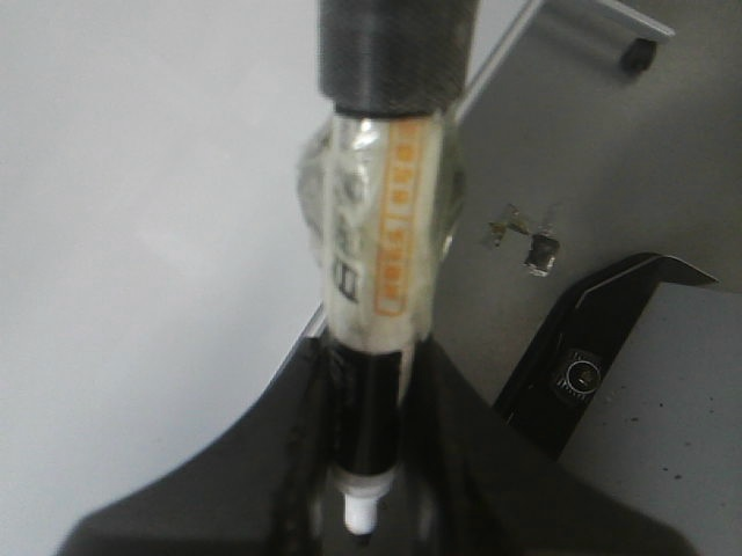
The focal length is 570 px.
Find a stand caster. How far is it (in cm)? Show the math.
Pixel: (634, 52)
Endpoints: (625, 50), (651, 63)
Size in pixels = sqrt((651 - 625)^2 + (63 - 50)^2) = 29 px
Physical size ≈ 5.4 cm
Depth = focal length * physical size / size in pixels = 570 * 5.4 / 29 = 106.1 cm
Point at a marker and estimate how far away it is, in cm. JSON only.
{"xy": [377, 265], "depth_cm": 9.1}
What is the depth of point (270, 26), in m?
0.311
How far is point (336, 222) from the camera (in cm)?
9.0
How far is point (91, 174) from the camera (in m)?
0.289
